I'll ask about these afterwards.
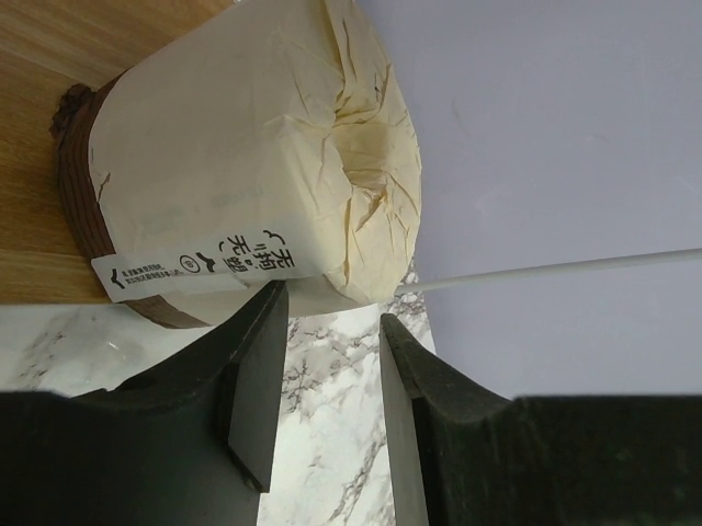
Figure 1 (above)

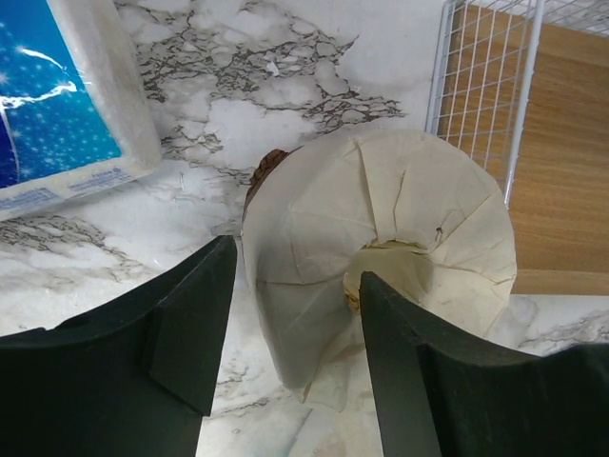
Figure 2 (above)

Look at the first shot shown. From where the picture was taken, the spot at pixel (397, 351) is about 4 in away.
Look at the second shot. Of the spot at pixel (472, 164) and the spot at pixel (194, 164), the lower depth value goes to the spot at pixel (472, 164).
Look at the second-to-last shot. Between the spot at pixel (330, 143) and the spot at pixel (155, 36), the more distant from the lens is the spot at pixel (155, 36).
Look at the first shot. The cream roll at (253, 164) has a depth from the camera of 5 in.
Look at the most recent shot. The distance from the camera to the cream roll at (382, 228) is 5 in.
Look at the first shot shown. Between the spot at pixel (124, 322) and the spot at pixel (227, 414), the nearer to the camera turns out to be the spot at pixel (227, 414).
